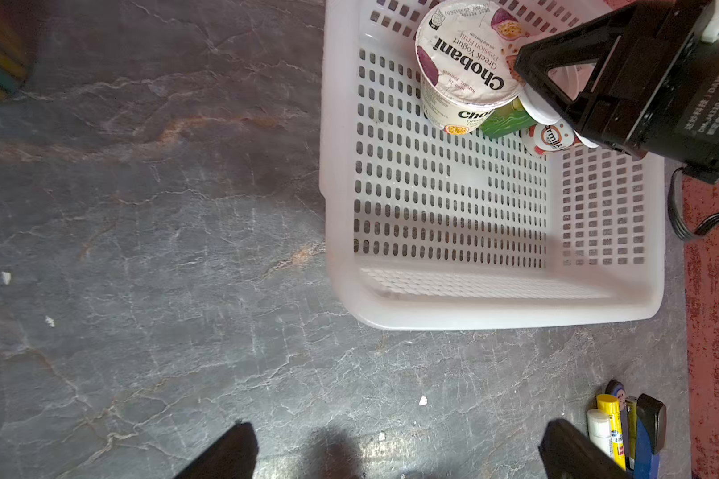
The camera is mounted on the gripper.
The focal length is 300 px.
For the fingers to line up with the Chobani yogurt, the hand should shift 2 inches right.
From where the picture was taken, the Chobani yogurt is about 10 inches away.
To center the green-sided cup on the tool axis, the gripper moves 4 inches right and 3 inches up.
